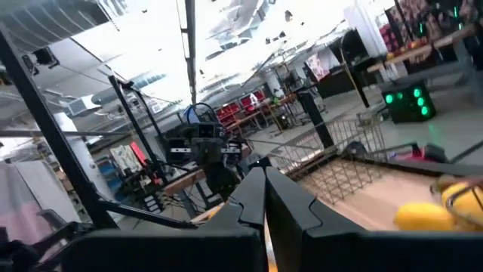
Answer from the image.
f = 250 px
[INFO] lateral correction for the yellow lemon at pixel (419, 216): Right.
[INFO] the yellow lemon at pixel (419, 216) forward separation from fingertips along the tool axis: 17.6 cm.
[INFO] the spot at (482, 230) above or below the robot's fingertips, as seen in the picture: Below.
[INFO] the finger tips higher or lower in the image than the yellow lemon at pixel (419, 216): Higher.
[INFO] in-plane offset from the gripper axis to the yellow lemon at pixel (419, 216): 23.3 cm to the right, 16.4 cm down.
